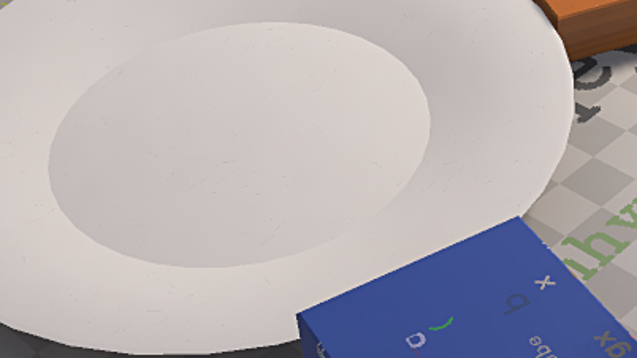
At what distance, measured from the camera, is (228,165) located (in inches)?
20.37

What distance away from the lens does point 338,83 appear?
546 millimetres

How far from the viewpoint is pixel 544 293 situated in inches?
13.55

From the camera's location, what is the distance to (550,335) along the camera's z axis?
0.33 meters

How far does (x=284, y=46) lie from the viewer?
0.57 meters
